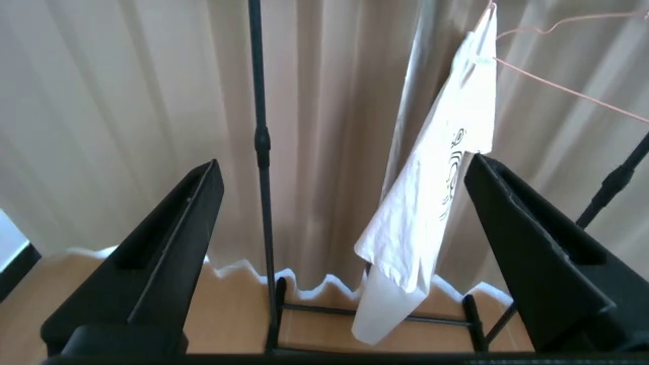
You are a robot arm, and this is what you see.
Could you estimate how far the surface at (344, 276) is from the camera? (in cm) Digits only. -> 138.5
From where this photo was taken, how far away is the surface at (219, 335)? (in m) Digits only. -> 1.240
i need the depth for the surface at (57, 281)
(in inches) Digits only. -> 56.3
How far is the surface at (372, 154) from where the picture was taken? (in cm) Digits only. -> 96.7
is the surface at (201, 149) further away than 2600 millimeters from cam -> No.
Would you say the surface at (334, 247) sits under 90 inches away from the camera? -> Yes.
